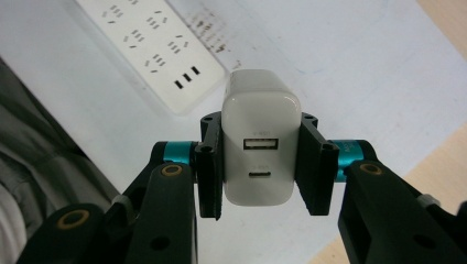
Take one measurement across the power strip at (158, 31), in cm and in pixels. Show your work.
Real size: about 8.8 cm
Edges: (126, 60), (178, 15)
Size in the image = sqrt((178 - 126)^2 + (60 - 15)^2) = 69 px
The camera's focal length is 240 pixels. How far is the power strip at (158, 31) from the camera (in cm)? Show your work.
Depth = focal length * real size / size in the image = 240 * 8.8 / 69 = 30.6 cm
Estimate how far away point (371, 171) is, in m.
0.075
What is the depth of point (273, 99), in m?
0.094
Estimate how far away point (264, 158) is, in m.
0.104
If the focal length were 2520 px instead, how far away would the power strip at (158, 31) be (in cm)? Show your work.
Depth = focal length * real size / size in the image = 2520 * 8.8 / 69 = 321.4 cm
